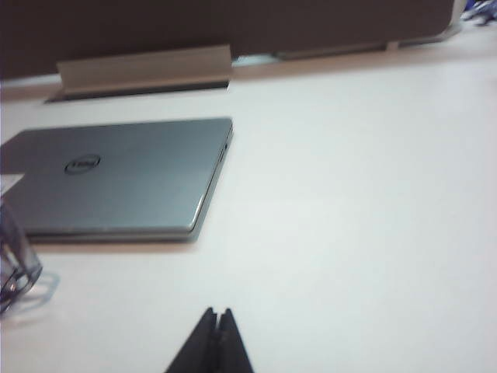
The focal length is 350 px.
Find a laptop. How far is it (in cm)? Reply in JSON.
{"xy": [135, 182], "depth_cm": 37.1}
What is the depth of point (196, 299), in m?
0.26
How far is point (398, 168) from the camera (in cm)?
37.2
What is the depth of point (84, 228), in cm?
31.9
